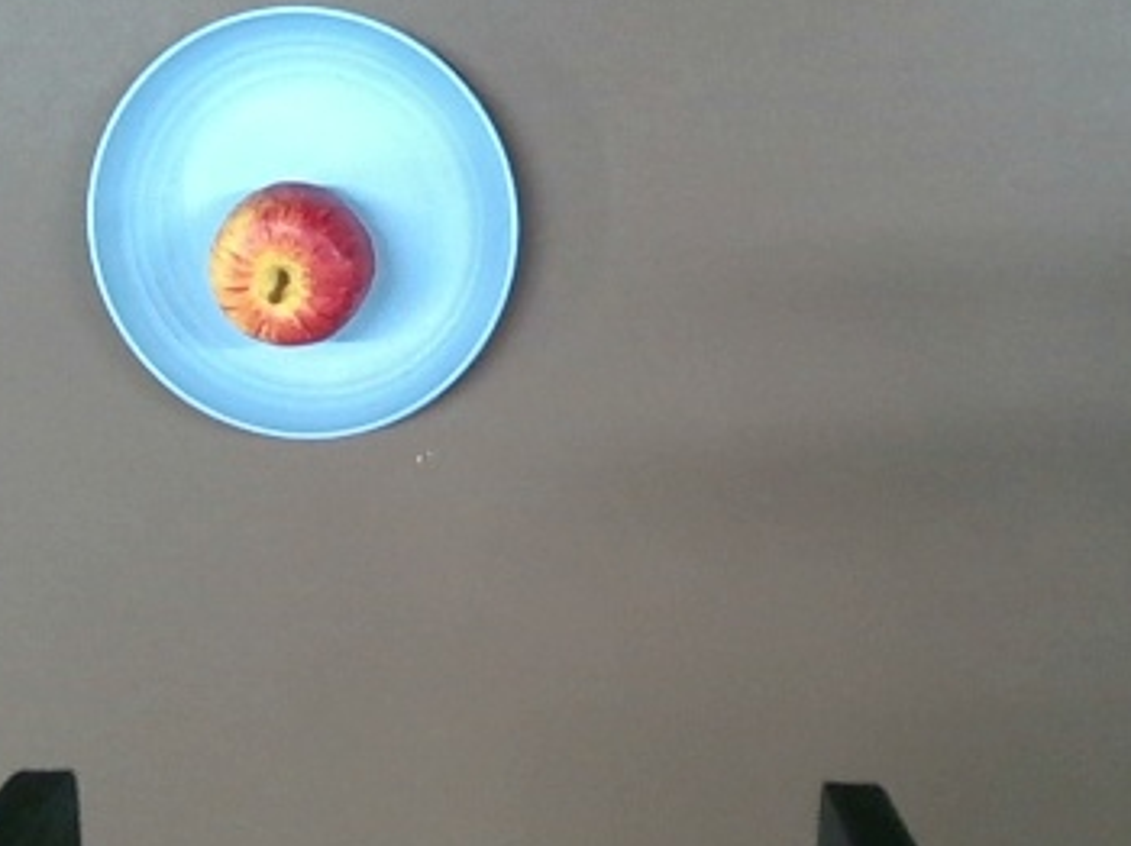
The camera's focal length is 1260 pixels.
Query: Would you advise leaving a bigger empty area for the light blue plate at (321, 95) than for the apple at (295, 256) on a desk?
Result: yes
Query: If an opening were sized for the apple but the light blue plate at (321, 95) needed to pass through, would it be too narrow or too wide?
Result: too narrow
